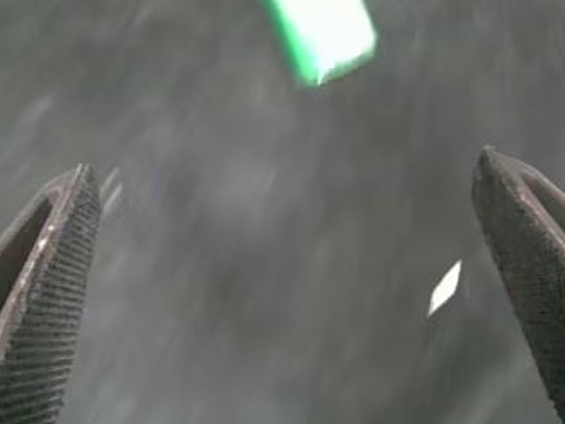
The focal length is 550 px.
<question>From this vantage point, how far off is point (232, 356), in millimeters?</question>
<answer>207 millimeters</answer>
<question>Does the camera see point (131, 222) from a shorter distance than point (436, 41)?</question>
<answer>Yes</answer>
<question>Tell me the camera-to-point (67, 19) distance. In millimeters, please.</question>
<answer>169 millimeters</answer>
